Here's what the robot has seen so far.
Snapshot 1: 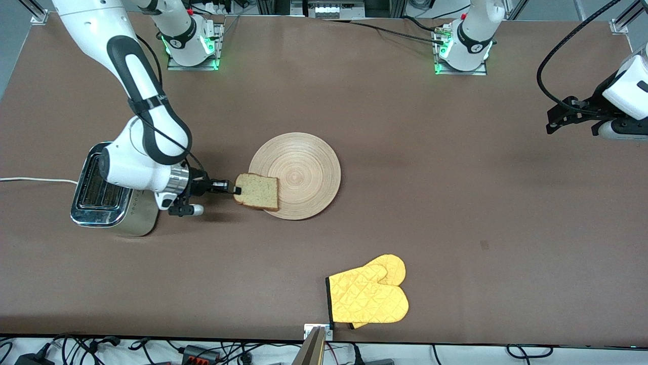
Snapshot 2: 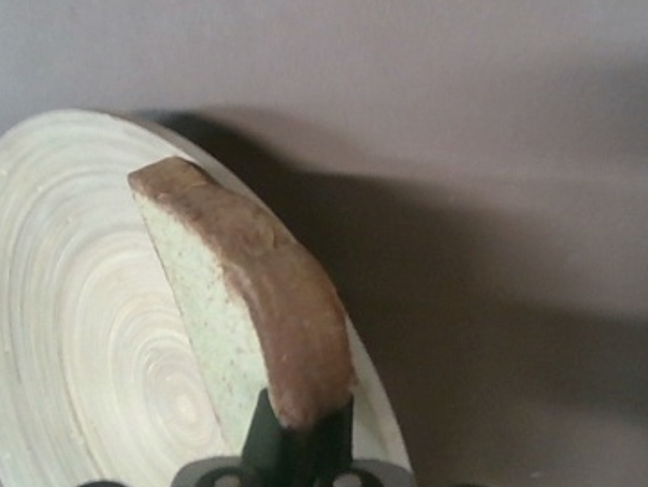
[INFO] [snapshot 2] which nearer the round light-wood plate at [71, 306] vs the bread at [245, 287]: The bread
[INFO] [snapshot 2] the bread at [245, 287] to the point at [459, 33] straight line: 118 mm
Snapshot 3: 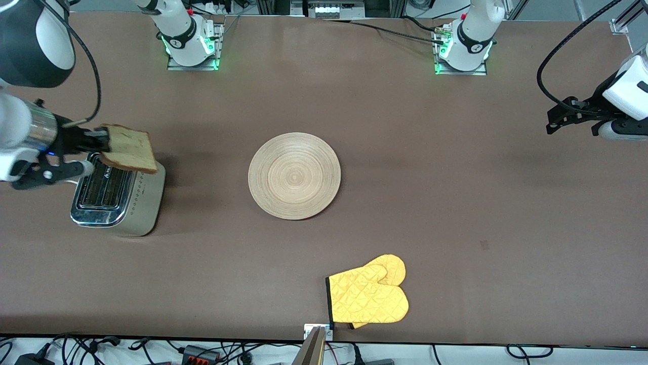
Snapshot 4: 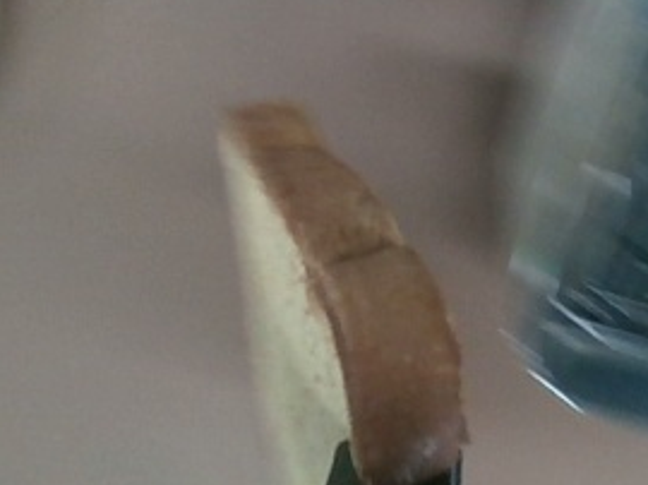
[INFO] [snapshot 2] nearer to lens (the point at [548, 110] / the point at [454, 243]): The point at [548, 110]
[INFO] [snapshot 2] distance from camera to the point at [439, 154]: 237 mm
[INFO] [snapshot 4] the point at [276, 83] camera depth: 527 mm
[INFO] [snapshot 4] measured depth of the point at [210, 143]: 551 mm
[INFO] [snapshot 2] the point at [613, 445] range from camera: 228 mm
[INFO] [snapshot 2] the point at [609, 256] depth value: 211 mm
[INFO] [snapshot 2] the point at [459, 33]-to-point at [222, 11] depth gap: 61 mm
